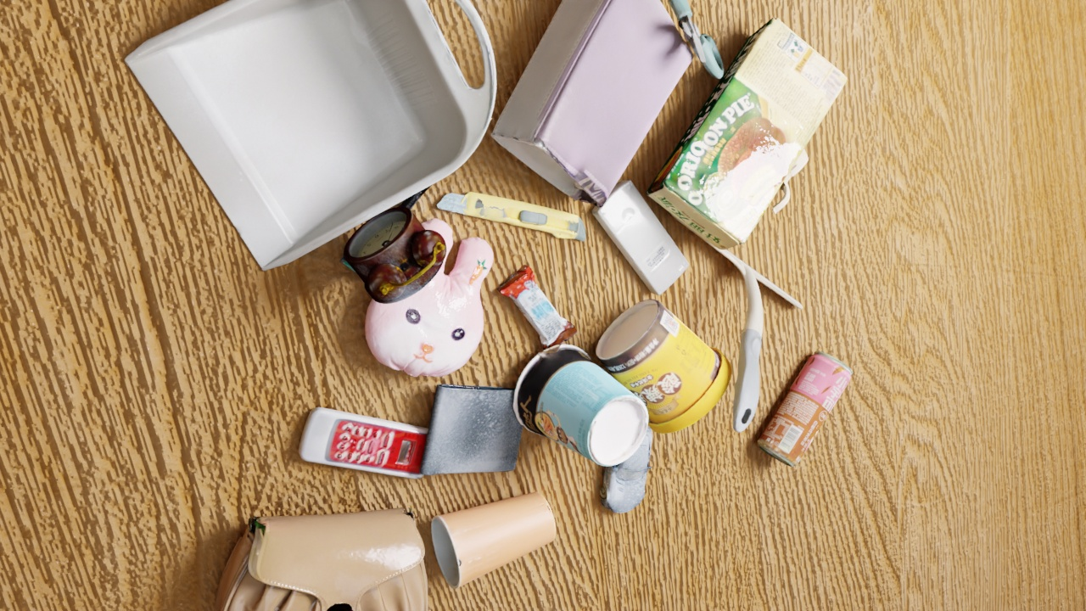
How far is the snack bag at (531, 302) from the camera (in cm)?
85.0
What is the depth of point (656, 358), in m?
0.820
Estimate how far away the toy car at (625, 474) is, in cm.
92.9
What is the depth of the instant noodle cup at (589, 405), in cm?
83.1
